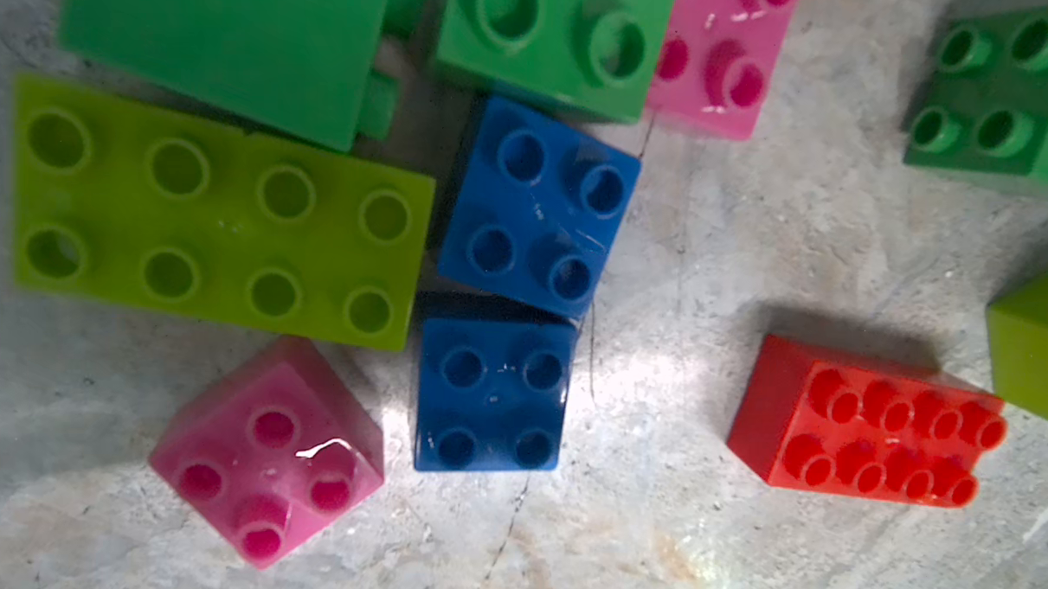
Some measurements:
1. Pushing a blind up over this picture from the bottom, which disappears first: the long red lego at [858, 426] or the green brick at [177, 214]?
the long red lego
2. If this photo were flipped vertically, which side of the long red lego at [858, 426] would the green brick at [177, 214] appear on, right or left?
left
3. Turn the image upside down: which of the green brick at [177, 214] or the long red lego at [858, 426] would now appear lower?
the green brick
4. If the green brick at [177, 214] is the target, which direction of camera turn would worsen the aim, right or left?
right
